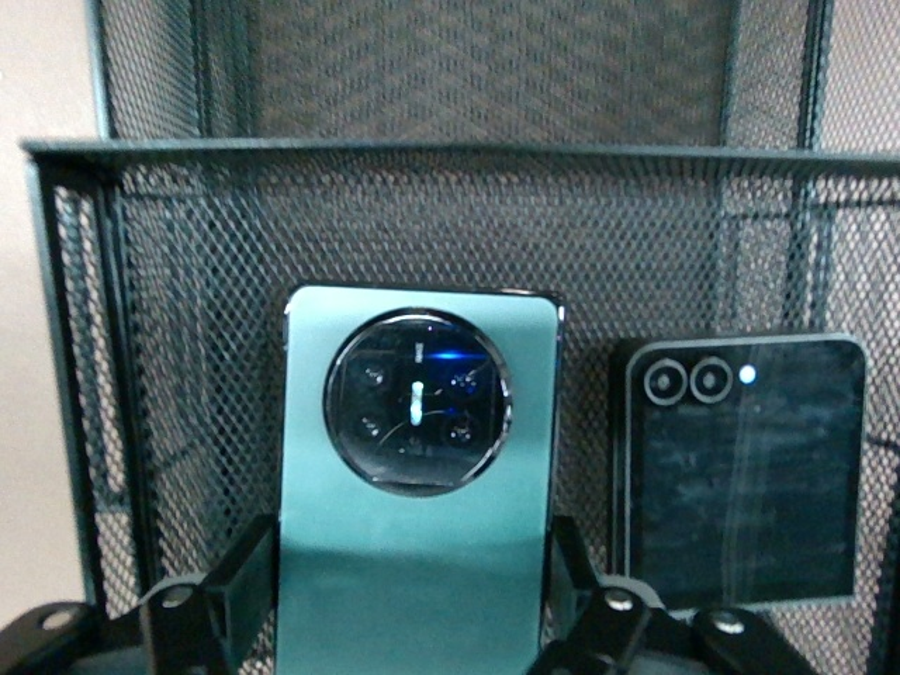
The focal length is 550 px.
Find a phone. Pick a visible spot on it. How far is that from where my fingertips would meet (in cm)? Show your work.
Where the fingertips would meet: pixel (417, 537), depth ≈ 16.4 cm
Phone: pixel (419, 393), depth ≈ 13.1 cm
Ahead = object depth − fingertip depth = 13.1 − 16.4 = -3.3 cm
Right of the fingertips ≈ 0.3 cm
Down from the fingertips ≈ -4.7 cm
Distance = √(ahead² + right² + down²) = √((-3.3)² + 0.3² + (-4.7)²) = 5.8 cm
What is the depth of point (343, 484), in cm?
13.4
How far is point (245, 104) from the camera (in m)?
0.251
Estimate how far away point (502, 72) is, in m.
0.266
